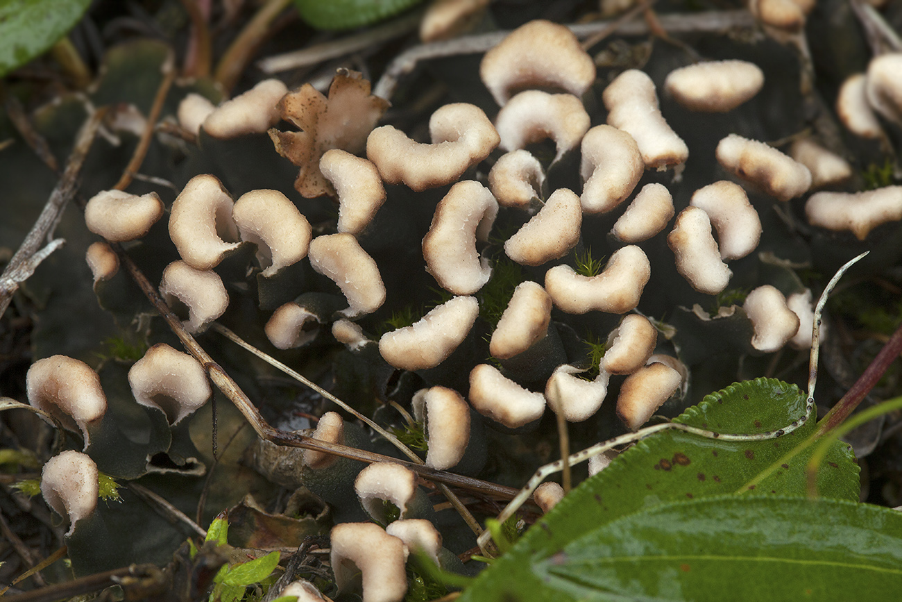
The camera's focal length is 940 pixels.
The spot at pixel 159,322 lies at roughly 7.1 cm from the camera.
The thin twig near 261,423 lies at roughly 6.4 cm from the camera.
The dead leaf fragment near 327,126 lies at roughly 7.0 cm from the camera.
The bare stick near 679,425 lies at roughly 6.1 cm from the camera.
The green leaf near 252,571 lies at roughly 6.0 cm from the camera.
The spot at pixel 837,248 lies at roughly 7.4 cm from the camera.
